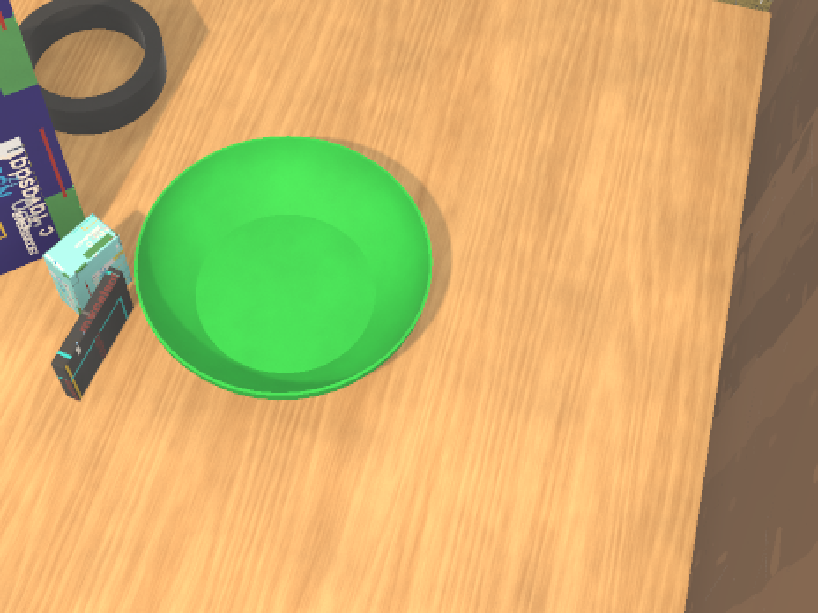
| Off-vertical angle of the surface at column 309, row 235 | 90 degrees |
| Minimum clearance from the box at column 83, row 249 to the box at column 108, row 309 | 0.6cm |
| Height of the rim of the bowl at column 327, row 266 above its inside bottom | 3.9cm |
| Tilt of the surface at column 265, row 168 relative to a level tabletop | 55 degrees |
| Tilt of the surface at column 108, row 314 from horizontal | 89 degrees |
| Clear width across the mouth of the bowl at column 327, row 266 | 15.9cm |
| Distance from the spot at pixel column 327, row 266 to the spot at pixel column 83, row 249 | 14.1cm |
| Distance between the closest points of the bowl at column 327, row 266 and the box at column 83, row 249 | 0.8cm |
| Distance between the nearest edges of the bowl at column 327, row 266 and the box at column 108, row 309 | 0.6cm |
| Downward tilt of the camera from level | 62 degrees |
